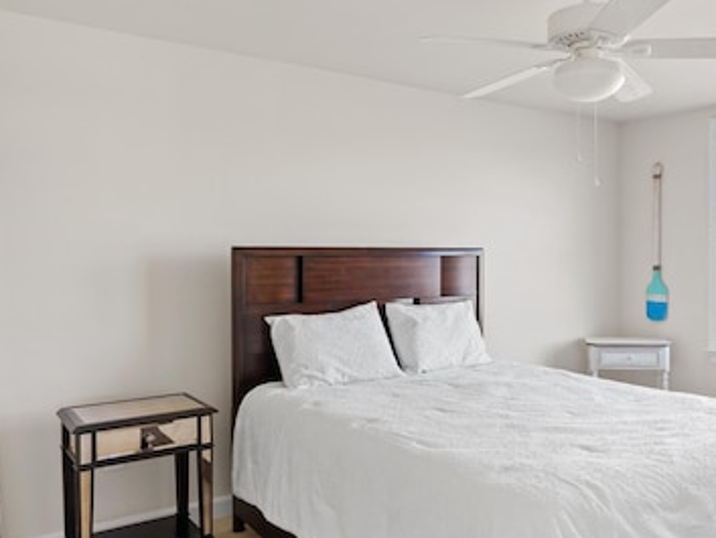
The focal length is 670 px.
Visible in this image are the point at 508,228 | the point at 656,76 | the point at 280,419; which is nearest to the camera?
the point at 280,419

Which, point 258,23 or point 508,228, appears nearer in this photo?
point 258,23

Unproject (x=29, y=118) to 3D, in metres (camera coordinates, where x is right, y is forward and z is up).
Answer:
(-1.53, 3.36, 0.72)

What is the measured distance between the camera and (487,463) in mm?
2148

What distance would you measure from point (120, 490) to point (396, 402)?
1564 mm

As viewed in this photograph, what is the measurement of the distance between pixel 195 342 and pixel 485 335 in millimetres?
2037

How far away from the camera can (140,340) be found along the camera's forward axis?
12.0 ft

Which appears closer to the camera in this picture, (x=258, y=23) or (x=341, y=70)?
(x=258, y=23)

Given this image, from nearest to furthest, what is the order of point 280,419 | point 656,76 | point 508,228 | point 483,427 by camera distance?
point 483,427
point 280,419
point 656,76
point 508,228

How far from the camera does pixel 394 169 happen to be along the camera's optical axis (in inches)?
173

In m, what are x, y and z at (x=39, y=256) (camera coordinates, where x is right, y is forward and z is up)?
(-1.49, 3.40, 0.07)

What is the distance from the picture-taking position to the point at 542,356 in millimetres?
5026

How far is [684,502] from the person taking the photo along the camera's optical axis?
2.02 metres

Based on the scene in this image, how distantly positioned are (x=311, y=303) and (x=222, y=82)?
133 cm

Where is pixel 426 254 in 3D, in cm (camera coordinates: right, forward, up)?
(46, 427, 9)

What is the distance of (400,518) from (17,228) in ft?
7.46

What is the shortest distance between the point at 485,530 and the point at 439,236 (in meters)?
2.83

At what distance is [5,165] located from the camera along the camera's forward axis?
3.32 m

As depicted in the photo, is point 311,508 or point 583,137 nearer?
point 311,508

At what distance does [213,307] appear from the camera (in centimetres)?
384

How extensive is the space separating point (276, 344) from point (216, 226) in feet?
2.49

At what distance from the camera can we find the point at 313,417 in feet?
9.73

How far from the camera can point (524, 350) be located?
16.2ft
